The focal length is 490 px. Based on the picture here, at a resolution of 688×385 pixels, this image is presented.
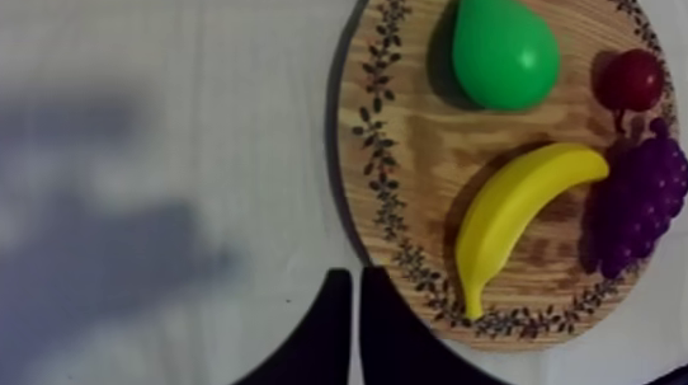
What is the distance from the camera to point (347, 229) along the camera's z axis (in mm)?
311

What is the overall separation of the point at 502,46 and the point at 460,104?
0.06 meters

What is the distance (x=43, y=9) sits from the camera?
254 millimetres

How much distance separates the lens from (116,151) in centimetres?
27.2

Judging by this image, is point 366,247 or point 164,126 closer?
point 164,126

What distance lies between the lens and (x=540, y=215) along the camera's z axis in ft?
1.14

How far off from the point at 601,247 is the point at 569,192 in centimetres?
5.1

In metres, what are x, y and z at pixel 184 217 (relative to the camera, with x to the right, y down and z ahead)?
(-0.095, 0.015, 0.283)

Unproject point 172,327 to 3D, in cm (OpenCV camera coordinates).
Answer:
(-10.5, 8.2, 27.9)

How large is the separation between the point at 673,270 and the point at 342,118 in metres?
0.35

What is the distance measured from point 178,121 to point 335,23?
0.12 meters

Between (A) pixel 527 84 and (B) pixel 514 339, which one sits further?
(B) pixel 514 339

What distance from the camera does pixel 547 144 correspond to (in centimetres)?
35.2

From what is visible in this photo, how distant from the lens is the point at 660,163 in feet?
1.05

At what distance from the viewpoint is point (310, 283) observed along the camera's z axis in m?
0.30

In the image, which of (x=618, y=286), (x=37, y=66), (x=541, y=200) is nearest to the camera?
(x=37, y=66)

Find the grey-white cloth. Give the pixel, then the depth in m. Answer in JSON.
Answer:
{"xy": [113, 54], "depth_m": 0.270}

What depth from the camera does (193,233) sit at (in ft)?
0.93
